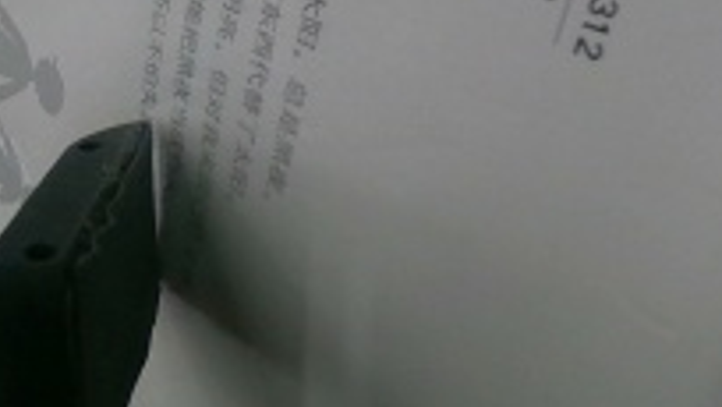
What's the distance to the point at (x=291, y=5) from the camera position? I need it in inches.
It's about 3.4 inches away.
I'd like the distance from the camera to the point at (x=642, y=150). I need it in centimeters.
Depth: 6.9 centimeters.
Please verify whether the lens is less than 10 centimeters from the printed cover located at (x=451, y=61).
yes
